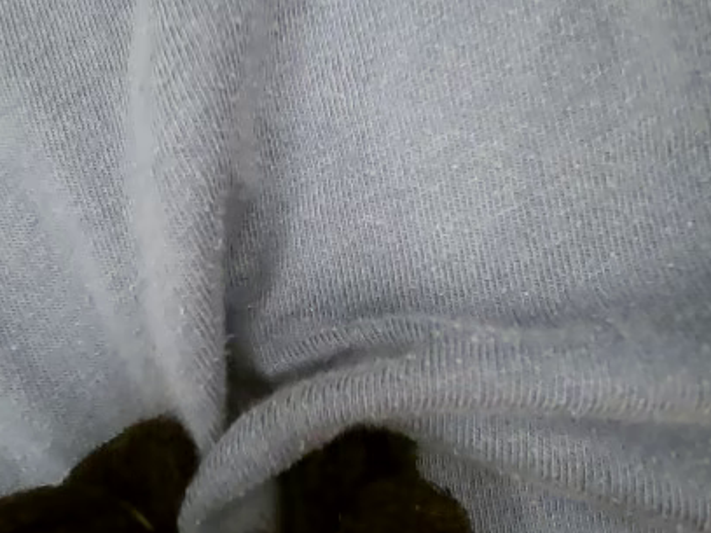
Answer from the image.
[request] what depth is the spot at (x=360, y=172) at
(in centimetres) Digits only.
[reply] 10.1
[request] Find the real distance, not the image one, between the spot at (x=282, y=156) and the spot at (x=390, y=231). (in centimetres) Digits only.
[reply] 2.3
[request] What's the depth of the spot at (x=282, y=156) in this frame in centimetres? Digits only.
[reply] 10.2
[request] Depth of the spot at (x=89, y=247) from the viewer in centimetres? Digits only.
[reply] 10.4
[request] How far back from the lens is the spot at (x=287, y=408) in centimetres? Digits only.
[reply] 9.6
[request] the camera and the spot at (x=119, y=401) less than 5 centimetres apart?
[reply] no
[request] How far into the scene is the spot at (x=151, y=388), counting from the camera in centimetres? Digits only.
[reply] 10.9
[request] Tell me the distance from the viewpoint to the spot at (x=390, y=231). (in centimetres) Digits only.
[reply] 10.2
